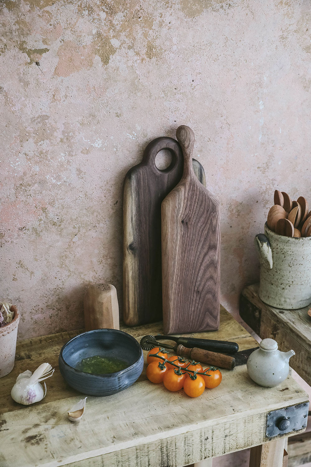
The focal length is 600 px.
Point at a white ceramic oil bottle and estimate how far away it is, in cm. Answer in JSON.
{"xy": [268, 364], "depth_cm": 107.6}
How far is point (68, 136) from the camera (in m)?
1.164
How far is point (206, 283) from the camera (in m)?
1.254
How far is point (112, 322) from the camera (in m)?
1.215
